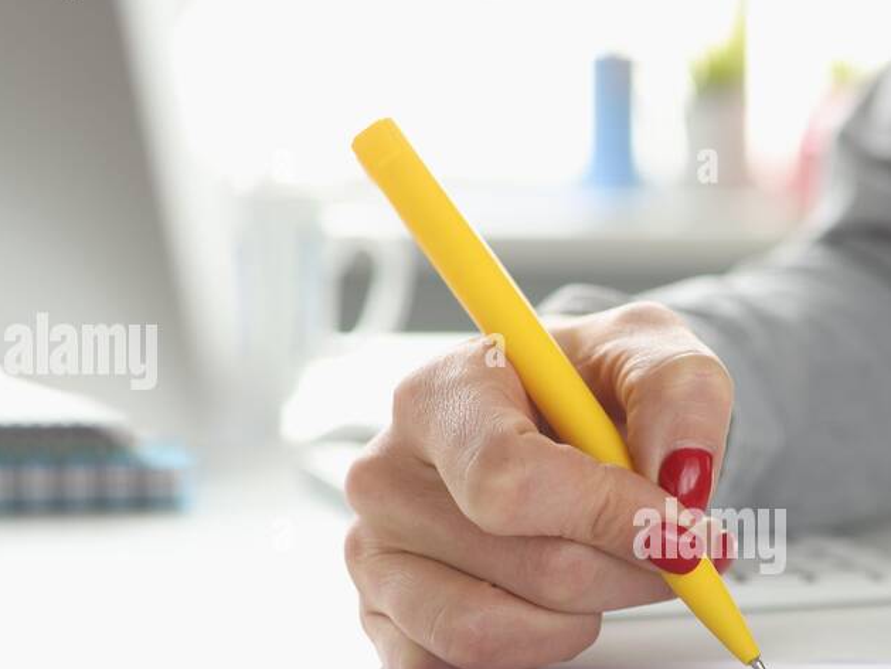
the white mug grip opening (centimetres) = 8.8
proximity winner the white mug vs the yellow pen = yellow pen
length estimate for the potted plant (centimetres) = 14.6
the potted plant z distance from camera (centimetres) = 218.4
